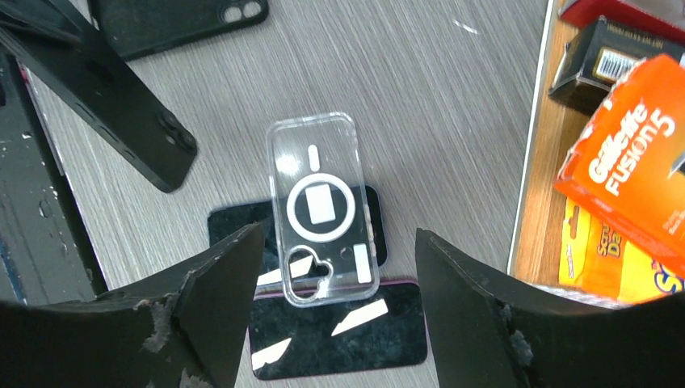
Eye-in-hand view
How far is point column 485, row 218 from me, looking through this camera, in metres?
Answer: approx. 0.295 metres
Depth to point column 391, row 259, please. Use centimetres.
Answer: approx. 29.6 centimetres
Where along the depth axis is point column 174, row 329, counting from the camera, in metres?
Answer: approx. 0.074 metres
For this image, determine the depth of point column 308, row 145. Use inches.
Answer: approx. 11.8 inches
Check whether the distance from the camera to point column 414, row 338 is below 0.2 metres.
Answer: no
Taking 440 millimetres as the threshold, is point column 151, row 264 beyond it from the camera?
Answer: no
